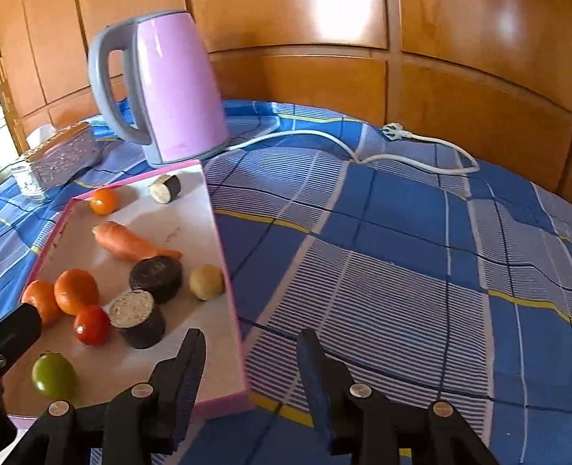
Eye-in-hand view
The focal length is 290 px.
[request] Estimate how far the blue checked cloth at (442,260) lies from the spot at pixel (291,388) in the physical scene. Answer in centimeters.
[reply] 18.5 cm
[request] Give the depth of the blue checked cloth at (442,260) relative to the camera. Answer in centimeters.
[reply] 24.2 cm
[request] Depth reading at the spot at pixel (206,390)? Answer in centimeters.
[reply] 14.5 cm
